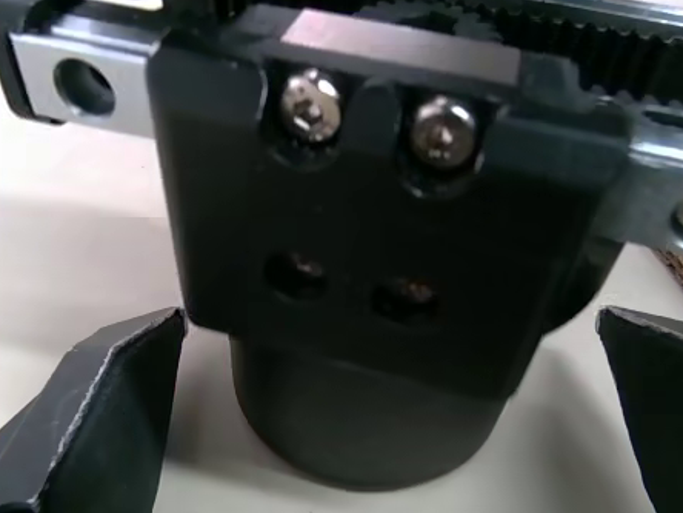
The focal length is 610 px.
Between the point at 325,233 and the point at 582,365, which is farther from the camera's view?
the point at 582,365

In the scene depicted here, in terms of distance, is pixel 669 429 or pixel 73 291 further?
pixel 73 291

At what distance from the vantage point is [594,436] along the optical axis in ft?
0.32

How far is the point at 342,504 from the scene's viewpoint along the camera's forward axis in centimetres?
8.8

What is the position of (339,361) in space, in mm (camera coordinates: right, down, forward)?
(0, 10, 61)

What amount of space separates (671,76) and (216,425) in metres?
0.08

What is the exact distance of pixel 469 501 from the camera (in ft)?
0.29

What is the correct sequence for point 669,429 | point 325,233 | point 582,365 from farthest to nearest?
point 582,365, point 669,429, point 325,233

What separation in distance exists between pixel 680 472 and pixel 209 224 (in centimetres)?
6.5

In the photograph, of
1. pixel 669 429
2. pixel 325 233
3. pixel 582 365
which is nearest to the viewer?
pixel 325 233

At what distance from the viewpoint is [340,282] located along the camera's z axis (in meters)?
0.06

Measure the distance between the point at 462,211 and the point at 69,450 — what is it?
4.5cm

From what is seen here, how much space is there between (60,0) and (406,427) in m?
0.06

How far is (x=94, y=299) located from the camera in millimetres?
111

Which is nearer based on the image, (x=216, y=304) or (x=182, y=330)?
(x=216, y=304)

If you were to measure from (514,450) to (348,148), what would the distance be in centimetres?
6.7

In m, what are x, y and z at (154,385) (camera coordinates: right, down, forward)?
(-0.026, 0.018, 0.084)

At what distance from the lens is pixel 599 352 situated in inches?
4.40

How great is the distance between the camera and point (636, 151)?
0.06 metres

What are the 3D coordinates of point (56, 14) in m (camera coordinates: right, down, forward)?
(-0.029, -0.025, 0.063)

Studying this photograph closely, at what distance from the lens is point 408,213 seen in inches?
1.95

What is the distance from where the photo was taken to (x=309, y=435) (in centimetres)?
8.3

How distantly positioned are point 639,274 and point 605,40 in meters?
0.07
